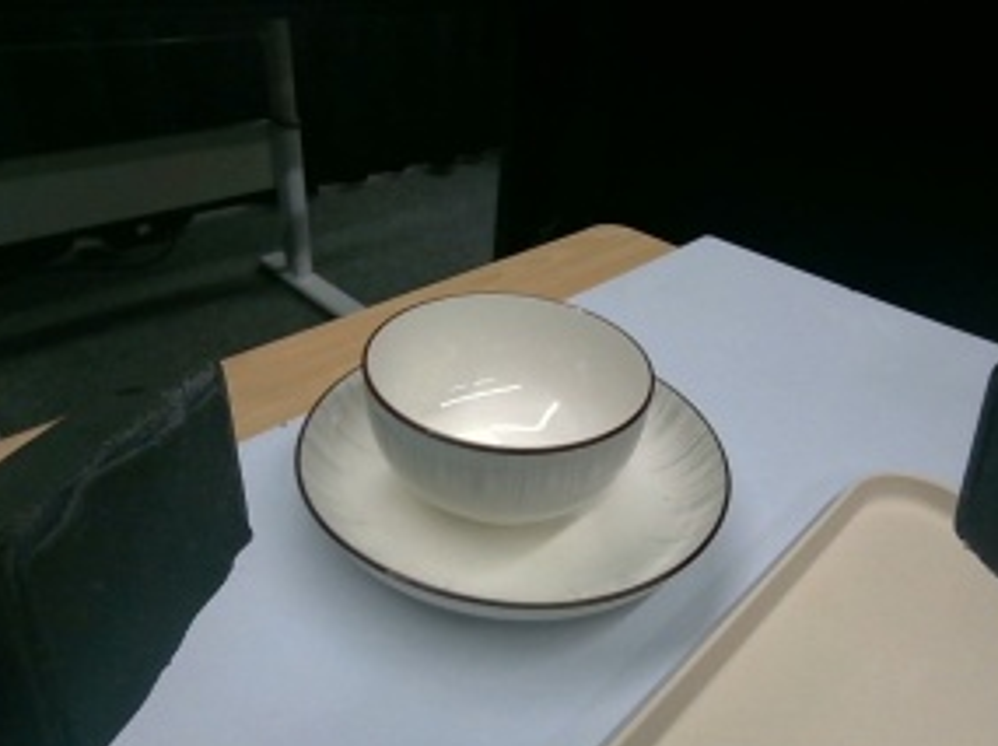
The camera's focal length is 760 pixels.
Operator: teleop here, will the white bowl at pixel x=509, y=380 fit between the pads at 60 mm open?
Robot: no
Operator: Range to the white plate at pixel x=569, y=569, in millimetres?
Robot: 302 mm
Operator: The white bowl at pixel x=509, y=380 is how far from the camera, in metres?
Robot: 0.358 m
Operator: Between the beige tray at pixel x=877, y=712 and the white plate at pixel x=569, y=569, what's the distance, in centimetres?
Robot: 12.2 cm
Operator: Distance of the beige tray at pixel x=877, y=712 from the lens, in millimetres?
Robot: 266 mm
